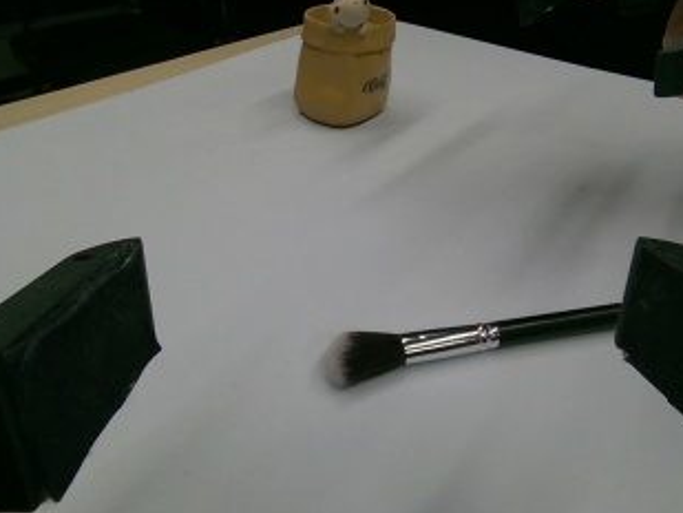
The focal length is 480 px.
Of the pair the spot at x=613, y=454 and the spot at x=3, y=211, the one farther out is the spot at x=3, y=211.
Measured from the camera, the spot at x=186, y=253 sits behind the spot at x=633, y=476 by 89 millimeters.
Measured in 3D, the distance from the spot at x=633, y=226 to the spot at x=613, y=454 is 177 millimeters.
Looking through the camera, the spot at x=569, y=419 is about 199 millimeters away.
